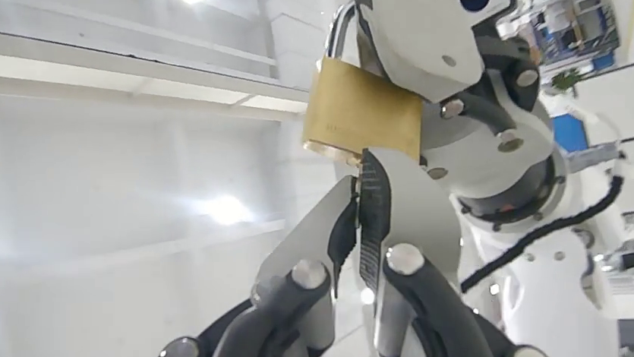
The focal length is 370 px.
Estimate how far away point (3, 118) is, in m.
2.199
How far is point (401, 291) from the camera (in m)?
0.087
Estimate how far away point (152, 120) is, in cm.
294.2
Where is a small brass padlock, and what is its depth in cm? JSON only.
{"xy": [354, 109], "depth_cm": 13.7}
